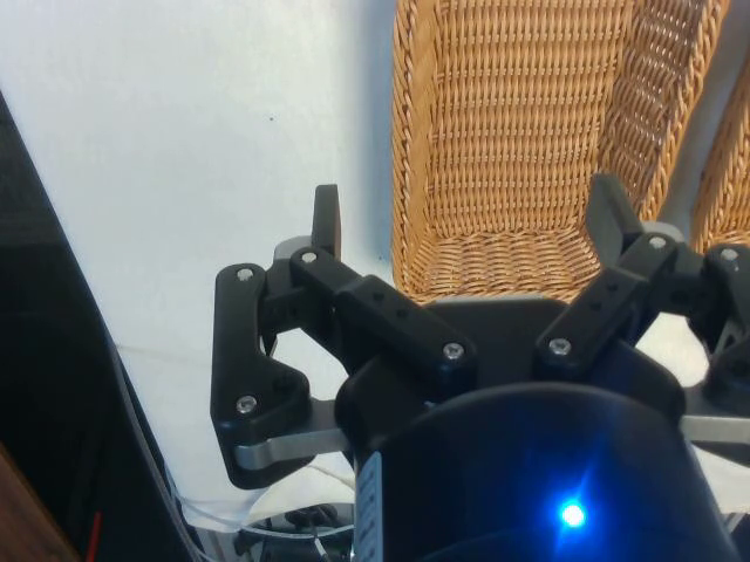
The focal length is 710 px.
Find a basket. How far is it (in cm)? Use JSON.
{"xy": [524, 96], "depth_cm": 51.8}
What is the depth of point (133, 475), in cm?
119.2
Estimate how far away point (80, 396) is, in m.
1.315
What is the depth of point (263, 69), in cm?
50.3
